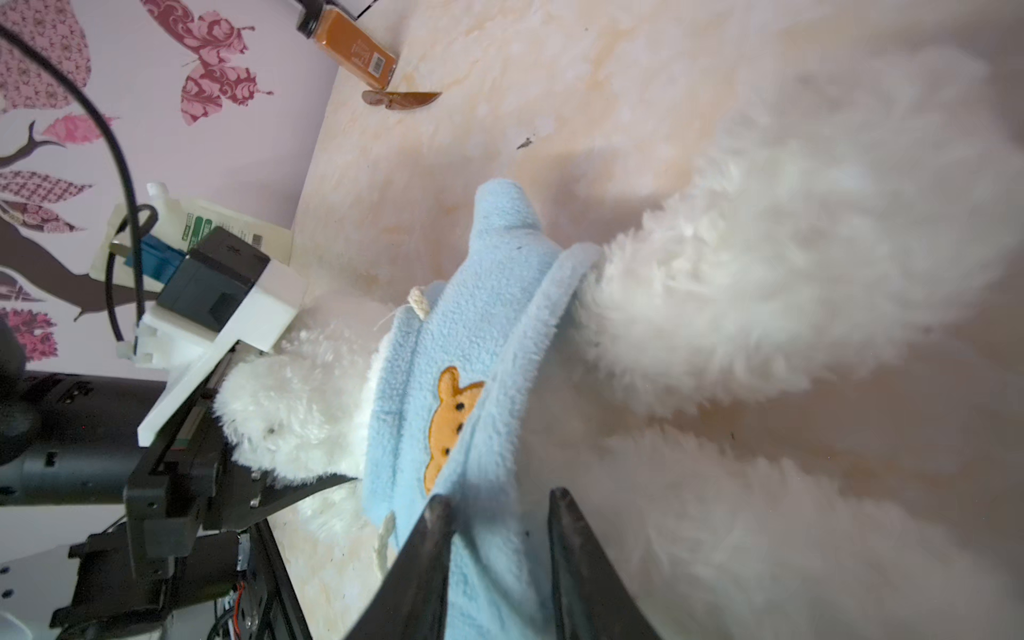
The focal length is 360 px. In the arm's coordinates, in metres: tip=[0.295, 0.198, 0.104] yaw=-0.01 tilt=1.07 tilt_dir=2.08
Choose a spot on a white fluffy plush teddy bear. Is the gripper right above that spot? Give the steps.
White fluffy plush teddy bear: at (837, 236)
Where the gripper would land: (493, 508)
Gap right in the image ≈ 0.083 m
Gap up in the image ≈ 0.050 m
Image right, in the arm's axes = (cos(yaw), sin(yaw)) = (cos(-0.01), sin(-0.01)) = (1.000, -0.010)
Image up, in the arm's axes = (-sin(yaw), cos(yaw)) = (0.010, 1.000)
Move = gap right · image right + gap up · image up = 0.083 · (1.000, -0.010) + 0.050 · (0.010, 1.000) = (0.084, 0.049) m
New position = tip + move = (0.295, 0.198) + (0.084, 0.049) = (0.379, 0.247) m
Length of the move = √(0.084² + 0.049²) = 0.097 m
Lined up (within 0.02 m)? 0.097 ≥ 0.02, so no
